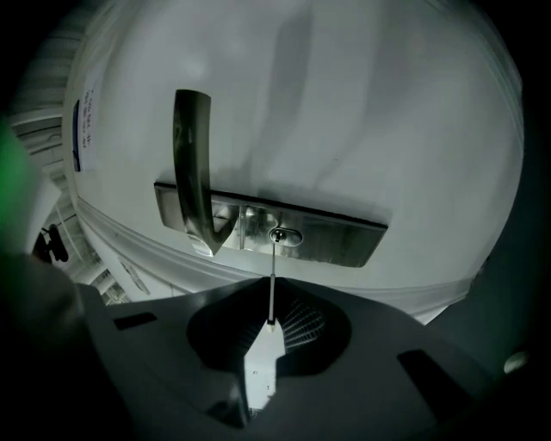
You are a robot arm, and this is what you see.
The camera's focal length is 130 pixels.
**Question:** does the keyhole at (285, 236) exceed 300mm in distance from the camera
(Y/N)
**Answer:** N

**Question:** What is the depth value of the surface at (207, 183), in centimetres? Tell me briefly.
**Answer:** Looking through the camera, the surface at (207, 183) is about 9.8cm away.

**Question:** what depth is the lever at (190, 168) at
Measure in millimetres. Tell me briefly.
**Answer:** The distance between the lens and the lever at (190, 168) is 72mm.

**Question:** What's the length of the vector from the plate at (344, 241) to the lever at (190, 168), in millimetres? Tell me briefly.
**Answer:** The actual distance between the plate at (344, 241) and the lever at (190, 168) is close to 166mm.

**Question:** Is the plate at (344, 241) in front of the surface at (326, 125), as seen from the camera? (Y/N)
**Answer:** N

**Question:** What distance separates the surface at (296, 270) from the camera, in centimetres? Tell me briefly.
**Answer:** In this image, the depth of the surface at (296, 270) is roughly 18.9cm.

